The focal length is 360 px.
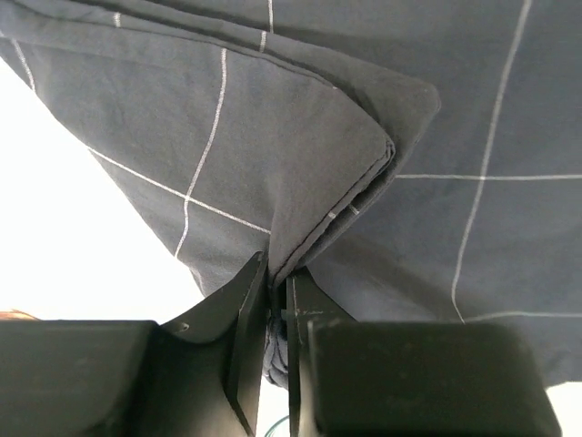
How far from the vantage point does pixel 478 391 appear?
3.0cm

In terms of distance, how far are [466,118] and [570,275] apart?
4.08 inches

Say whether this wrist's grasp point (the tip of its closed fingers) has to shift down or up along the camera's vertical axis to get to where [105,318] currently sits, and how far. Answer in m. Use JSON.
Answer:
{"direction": "down", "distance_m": 0.055}

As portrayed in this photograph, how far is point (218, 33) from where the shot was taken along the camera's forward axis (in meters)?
0.143

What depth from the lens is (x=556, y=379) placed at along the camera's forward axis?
0.215 meters

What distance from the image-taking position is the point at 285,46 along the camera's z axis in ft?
0.467

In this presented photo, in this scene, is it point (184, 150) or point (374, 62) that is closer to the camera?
point (374, 62)

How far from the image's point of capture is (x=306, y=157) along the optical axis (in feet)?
0.476

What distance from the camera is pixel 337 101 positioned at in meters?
0.142

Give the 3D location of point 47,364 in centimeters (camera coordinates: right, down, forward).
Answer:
(-2.2, 1.3, 3.2)

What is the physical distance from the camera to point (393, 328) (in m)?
0.033

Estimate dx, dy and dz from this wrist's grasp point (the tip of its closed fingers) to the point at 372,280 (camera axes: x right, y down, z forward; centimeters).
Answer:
(4.8, 1.4, 3.4)

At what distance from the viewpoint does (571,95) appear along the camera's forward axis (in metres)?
0.139

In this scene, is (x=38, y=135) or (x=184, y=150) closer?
(x=184, y=150)

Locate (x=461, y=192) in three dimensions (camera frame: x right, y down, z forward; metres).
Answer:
(0.078, -0.013, 0.163)

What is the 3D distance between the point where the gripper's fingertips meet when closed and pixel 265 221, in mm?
22

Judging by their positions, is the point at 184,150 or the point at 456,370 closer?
the point at 456,370

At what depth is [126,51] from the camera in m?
0.150

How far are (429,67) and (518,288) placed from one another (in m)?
0.124

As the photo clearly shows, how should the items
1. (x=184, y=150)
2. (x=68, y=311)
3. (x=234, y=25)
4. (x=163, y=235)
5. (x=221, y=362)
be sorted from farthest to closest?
1. (x=68, y=311)
2. (x=163, y=235)
3. (x=184, y=150)
4. (x=234, y=25)
5. (x=221, y=362)

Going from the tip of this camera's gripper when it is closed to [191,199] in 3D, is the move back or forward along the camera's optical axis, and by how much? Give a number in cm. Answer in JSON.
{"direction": "forward", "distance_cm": 2.0}

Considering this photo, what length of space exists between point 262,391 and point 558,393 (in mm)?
217

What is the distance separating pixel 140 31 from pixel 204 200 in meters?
0.075

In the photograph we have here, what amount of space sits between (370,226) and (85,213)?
0.166 meters

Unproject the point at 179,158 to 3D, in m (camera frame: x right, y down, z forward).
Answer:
(-0.051, -0.029, 0.164)

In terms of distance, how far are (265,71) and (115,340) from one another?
13.2 centimetres

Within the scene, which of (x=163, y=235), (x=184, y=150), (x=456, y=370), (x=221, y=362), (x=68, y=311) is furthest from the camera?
(x=68, y=311)
